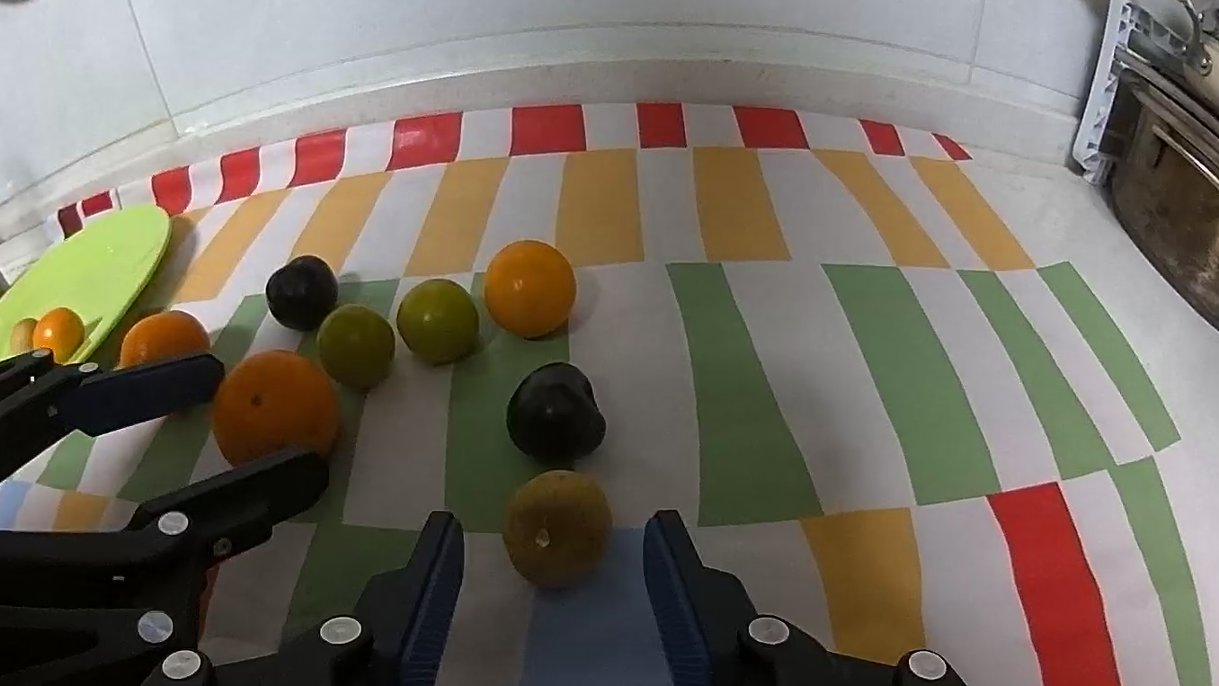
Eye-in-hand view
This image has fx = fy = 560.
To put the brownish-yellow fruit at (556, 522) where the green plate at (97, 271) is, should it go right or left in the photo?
left
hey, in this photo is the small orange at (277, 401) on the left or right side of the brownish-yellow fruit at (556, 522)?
left
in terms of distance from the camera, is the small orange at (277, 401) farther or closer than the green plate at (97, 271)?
closer
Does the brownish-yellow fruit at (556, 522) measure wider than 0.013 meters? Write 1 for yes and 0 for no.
1
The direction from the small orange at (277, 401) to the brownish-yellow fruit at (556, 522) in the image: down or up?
down
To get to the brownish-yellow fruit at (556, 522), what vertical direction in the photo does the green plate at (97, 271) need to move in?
down
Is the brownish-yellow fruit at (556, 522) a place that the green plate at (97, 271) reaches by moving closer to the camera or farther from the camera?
closer
